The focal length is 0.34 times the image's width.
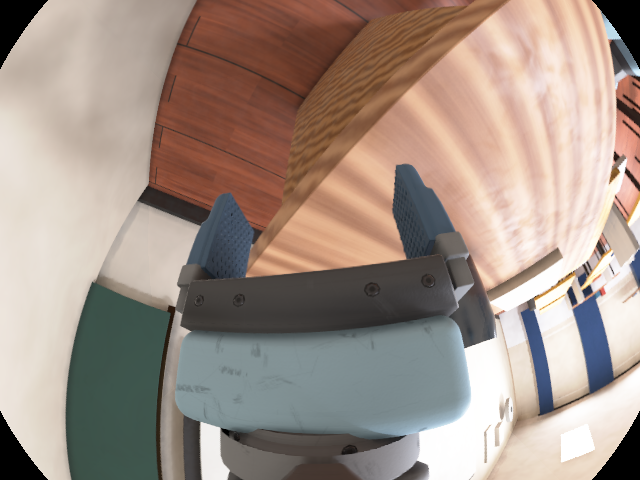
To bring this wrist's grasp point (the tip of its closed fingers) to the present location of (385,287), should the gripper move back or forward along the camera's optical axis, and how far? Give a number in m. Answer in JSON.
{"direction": "back", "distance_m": 0.067}

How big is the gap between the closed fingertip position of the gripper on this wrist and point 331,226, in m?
0.09

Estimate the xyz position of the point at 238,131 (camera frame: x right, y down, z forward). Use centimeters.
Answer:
(-37.4, -49.8, 87.2)

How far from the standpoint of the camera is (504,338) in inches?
165.04

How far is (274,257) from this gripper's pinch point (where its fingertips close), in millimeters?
151

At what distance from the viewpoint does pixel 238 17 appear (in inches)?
18.13

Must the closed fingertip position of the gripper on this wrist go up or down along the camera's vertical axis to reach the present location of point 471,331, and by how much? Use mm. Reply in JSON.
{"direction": "down", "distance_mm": 136}

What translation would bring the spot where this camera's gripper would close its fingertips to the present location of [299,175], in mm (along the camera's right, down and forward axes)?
(-37, -101, 280)

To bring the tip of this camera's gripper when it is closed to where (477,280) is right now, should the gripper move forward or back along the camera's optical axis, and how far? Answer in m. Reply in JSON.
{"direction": "forward", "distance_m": 0.112}

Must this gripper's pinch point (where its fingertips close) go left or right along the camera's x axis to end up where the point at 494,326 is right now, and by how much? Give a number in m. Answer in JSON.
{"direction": "right", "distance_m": 0.228}

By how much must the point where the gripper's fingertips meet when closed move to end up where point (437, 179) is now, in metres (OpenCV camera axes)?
(0.108, -0.031, 0.042)

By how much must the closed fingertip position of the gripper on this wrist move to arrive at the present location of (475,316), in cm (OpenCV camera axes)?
(19.6, 11.9, 8.3)

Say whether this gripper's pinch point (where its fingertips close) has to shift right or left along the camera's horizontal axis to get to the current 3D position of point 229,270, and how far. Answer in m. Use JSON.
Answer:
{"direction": "left", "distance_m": 0.046}

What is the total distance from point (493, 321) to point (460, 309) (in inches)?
2.07

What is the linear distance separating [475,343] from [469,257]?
0.12 meters

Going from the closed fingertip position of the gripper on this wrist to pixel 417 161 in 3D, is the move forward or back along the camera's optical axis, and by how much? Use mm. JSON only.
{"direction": "forward", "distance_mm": 29}

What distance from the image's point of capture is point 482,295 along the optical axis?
22.6 centimetres

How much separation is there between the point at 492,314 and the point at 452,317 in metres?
0.06

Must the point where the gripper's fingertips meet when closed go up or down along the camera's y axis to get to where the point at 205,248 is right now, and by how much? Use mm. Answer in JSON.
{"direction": "down", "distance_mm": 28}

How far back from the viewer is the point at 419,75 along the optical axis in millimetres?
104
